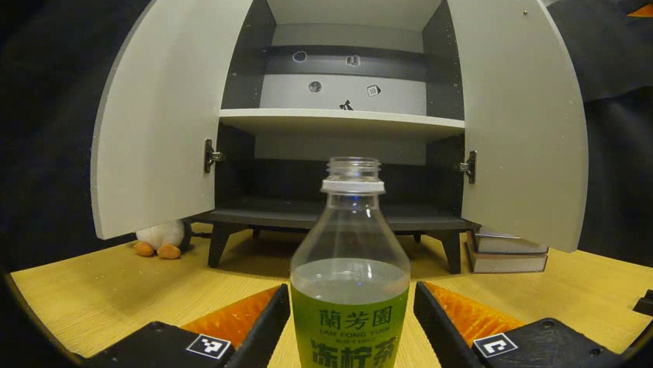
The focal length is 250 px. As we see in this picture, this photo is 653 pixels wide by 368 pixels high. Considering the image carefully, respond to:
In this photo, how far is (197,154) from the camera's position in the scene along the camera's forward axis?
333 mm

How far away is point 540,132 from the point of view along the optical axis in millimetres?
198

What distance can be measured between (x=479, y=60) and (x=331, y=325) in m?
0.442

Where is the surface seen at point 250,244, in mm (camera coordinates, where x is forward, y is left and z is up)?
(584, 191, -169)

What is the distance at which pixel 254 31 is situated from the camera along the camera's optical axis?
47.5 centimetres

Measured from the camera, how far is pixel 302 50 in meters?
0.637

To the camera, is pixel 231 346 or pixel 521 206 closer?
pixel 231 346

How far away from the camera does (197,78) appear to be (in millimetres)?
295

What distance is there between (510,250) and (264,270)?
1.593 feet

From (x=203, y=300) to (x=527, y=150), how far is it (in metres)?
0.491

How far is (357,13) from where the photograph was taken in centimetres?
56.2

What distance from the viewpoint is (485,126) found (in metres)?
0.313

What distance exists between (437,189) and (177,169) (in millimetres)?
506

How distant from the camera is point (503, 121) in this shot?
0.267 m

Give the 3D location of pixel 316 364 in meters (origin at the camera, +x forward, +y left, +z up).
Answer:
(0.107, 0.010, -0.118)

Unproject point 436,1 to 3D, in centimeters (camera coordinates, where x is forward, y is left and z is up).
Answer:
(43.2, -27.0, 54.9)

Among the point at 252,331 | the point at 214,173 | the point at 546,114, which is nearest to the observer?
the point at 252,331

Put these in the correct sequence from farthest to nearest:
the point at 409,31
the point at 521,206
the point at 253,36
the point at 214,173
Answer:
the point at 409,31 → the point at 253,36 → the point at 214,173 → the point at 521,206

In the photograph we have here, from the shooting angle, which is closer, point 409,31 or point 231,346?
point 231,346

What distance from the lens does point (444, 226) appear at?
0.380m

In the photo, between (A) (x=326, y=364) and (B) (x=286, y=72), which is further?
(B) (x=286, y=72)

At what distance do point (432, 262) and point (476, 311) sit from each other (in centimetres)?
43.4

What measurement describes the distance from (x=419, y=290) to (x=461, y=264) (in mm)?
409
